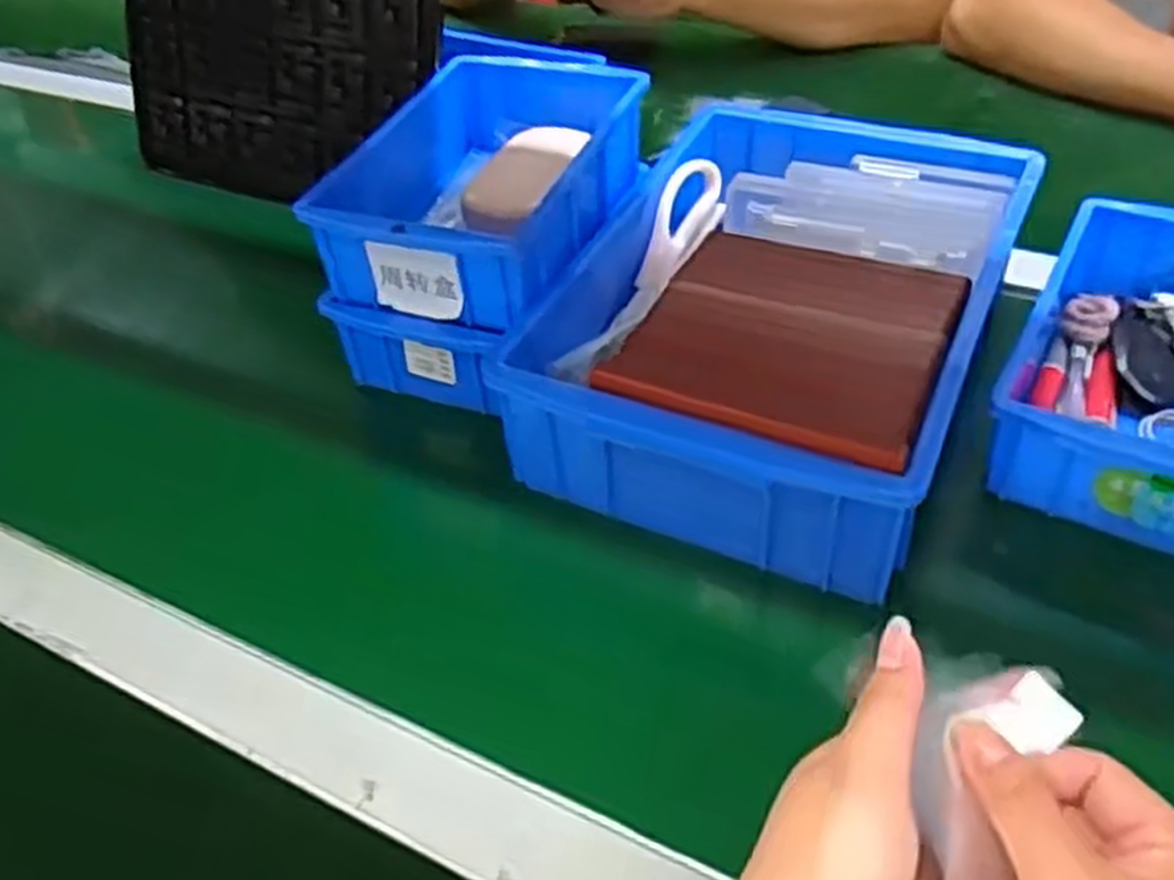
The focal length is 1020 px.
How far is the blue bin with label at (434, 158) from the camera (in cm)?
59.1
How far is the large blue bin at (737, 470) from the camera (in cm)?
55.2
